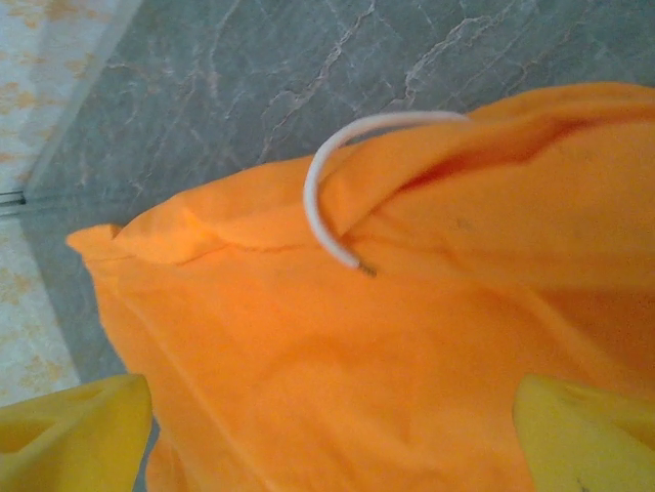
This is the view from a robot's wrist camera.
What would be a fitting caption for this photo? A gripper hovers over crumpled fabric with a cord on a veined grey surface.
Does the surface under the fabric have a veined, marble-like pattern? Yes, it does.
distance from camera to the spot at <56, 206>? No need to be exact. The camera is 19 inches from the spot at <56, 206>.
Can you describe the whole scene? A bright orange piece of cloth lies creased on a grey surface with pale veins, and a curved white cord rests on top of it. Two yellow gripper fingers show at the lower corners. A pale surface with orange-tan patterning is visible along the left side.
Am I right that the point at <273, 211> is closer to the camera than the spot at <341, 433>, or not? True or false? true
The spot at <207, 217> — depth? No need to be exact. 8 inches, roughly.
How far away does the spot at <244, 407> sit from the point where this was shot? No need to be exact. Roughly 10 inches.
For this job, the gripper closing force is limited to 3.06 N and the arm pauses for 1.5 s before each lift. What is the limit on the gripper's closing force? The closing force is limited to 3.06 N.
